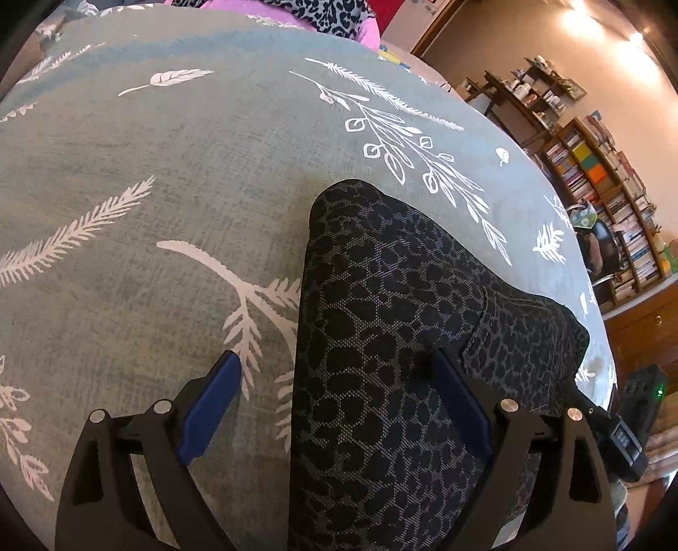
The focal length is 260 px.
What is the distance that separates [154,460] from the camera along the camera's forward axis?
0.04 meters

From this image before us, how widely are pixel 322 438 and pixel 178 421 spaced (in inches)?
2.12

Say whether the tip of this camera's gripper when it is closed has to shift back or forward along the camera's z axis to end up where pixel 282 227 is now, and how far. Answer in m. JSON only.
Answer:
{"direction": "forward", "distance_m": 0.027}

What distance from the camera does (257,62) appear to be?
23.7cm

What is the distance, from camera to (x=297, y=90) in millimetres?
242

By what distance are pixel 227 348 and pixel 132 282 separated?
0.06 meters

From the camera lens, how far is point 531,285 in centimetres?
29.6

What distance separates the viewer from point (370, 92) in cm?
32.2

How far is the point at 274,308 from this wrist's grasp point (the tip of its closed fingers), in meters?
0.04

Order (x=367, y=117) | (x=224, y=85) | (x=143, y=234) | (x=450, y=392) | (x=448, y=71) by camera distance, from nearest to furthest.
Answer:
(x=450, y=392)
(x=143, y=234)
(x=224, y=85)
(x=367, y=117)
(x=448, y=71)

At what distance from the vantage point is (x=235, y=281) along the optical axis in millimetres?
130

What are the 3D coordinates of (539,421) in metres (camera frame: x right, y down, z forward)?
(0.067, 0.046, 0.057)

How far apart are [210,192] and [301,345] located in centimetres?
10.9

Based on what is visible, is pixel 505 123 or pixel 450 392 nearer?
pixel 450 392

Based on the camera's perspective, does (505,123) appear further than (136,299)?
Yes

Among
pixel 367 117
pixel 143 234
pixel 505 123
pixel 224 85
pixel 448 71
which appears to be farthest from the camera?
pixel 448 71

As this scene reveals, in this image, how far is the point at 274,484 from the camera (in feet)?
0.30

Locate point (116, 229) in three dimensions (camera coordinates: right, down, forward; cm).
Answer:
(-12.3, -2.9, 10.6)

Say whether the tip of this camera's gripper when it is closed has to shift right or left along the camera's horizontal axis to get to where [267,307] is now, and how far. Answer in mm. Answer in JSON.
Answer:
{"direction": "left", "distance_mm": 36}

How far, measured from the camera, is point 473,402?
75 mm

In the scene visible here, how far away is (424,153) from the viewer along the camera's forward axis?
302 millimetres

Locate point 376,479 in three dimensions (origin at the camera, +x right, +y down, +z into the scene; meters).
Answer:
(0.016, 0.077, 0.080)

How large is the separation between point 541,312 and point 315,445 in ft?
0.59

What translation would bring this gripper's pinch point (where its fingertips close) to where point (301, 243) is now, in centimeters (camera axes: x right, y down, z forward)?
(-2.1, -5.7, 2.8)

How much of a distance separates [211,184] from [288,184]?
55mm

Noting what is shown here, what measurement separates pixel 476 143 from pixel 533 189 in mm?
238

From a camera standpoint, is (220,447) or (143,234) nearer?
(220,447)
